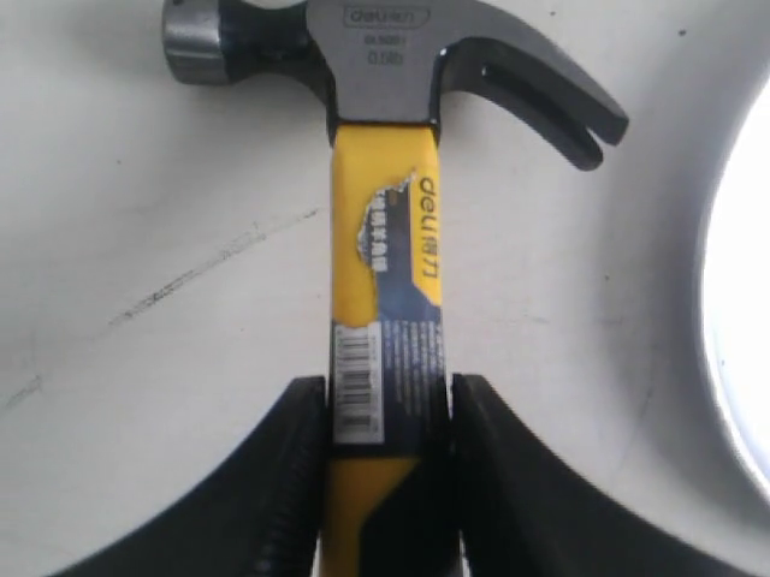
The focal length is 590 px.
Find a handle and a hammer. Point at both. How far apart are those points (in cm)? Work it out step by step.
Handle: pixel (386, 477), depth: about 9.4 cm
Hammer: pixel (380, 60), depth: about 11.3 cm
Gap in the image plane: about 7.2 cm
Depth gap = 11.3 - 9.4 = 1.9 cm
Total distance = sqrt(gap in the image plane^2 + depth gap^2) = sqrt(7.2^2 + 1.9^2) = 7.4 cm
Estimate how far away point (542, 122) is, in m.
0.14
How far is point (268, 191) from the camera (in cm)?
16.4
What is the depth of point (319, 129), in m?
0.16
